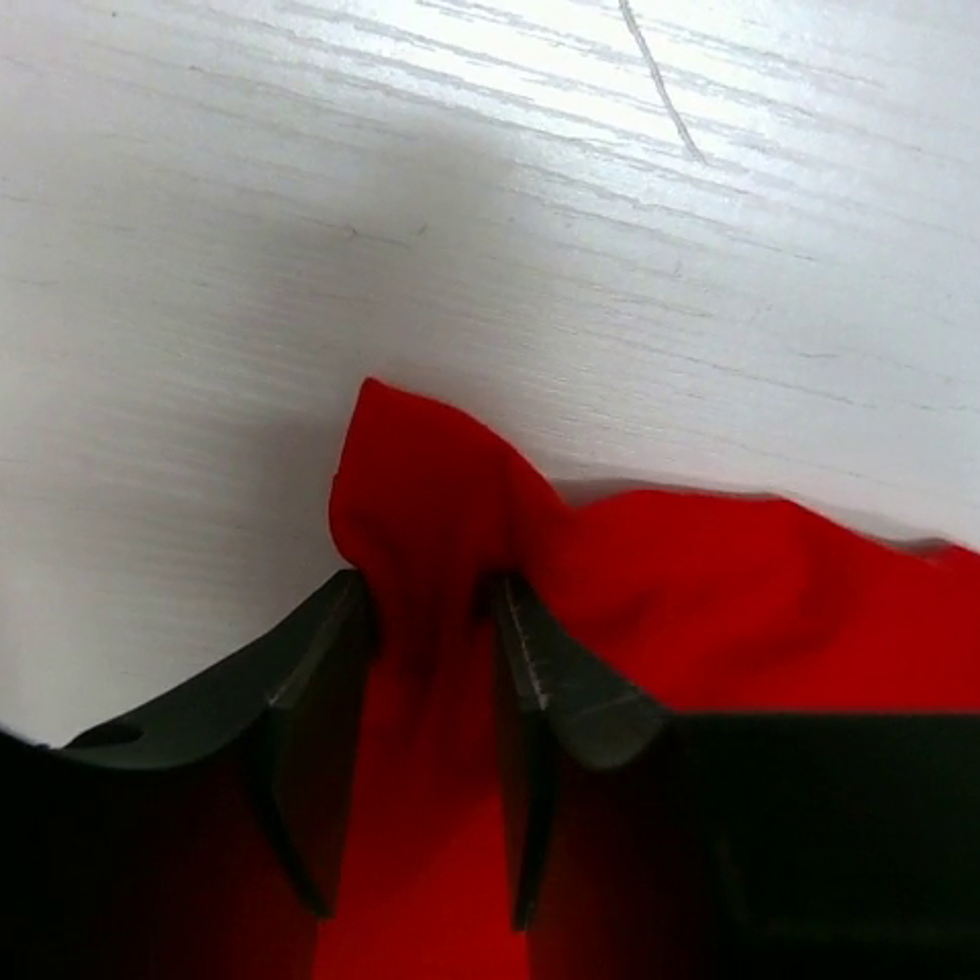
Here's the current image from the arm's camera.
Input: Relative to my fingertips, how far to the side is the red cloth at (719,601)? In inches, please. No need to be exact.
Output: Right 2 inches.
